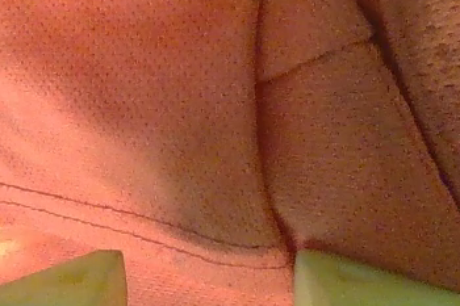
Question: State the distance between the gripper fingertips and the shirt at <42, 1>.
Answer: 2.4 in

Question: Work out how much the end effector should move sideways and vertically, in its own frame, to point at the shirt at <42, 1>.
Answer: 1.3 in left and 1.7 in up

